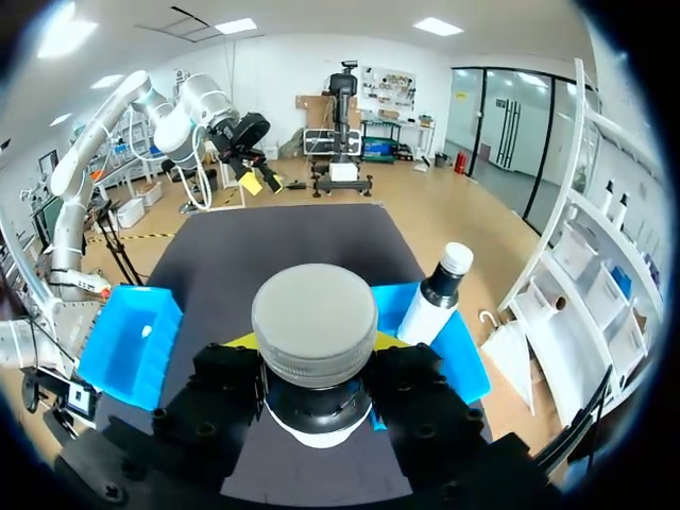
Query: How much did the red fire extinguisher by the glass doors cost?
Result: I can't tell its price from the photo.
Query: What is the true 3D distance from point x=439, y=390 to the grey cap at x=316, y=322 (meters)?
Result: The distance is about 0.05 metres.
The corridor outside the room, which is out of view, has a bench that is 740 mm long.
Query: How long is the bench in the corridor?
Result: The bench in the corridor is 740 mm long.
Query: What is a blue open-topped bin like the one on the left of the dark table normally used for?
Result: It is normally used for holding or sorting items.
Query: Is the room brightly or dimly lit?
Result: The room is brightly lit, with white ceiling lights switched on.
